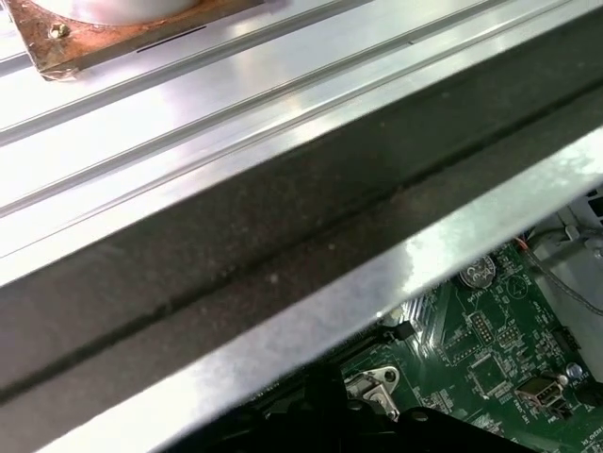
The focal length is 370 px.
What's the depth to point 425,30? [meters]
0.245 meters or so.
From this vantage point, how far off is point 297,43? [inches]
Estimated at 9.1 inches.
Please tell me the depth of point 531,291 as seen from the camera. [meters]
I'd estimate 0.199 meters.
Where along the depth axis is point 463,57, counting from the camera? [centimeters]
The depth is 24.6 centimeters.
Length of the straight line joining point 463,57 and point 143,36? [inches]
They're about 7.9 inches apart.
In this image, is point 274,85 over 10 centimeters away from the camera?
Yes.
